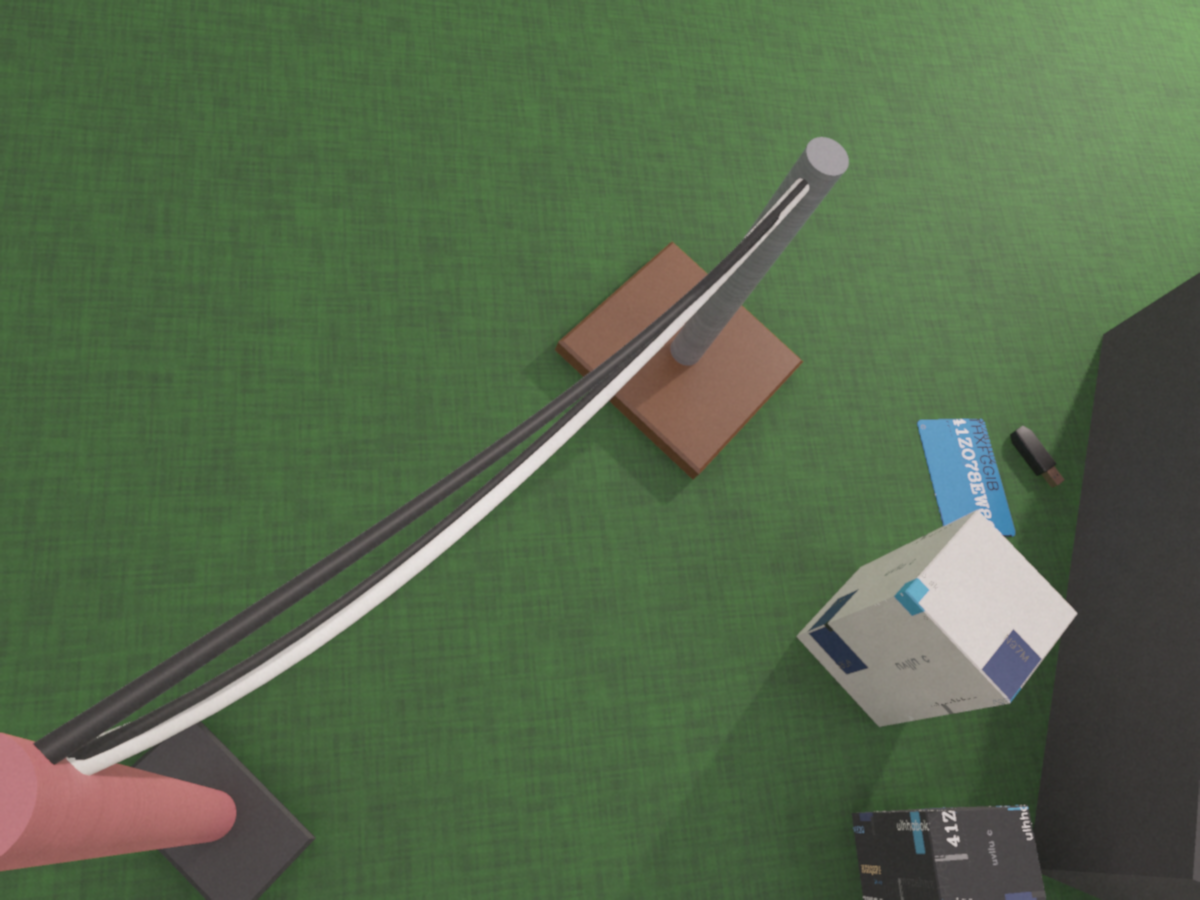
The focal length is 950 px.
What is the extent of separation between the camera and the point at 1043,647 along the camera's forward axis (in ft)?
1.543

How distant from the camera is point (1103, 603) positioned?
0.595m

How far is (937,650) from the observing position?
1.552ft

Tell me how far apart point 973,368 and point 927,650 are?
0.918 feet

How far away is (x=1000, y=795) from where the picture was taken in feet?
1.872

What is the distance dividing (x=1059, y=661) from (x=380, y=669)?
16.86 inches

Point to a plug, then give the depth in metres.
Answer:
(1036, 455), 0.656 metres

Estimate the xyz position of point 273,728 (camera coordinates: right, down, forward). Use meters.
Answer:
(-0.167, 0.143, 0.485)

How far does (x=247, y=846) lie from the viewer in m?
0.450

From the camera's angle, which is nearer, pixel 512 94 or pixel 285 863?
pixel 285 863

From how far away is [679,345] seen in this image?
1.948 feet

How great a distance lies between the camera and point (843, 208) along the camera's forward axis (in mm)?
708

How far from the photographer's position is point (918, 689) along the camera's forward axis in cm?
50.8

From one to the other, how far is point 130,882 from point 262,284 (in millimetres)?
329

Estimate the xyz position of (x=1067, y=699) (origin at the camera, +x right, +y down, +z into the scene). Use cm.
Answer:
(29.1, 15.5, 58.9)

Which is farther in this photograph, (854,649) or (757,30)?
(757,30)

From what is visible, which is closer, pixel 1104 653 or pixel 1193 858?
pixel 1193 858

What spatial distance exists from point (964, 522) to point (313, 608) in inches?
13.68
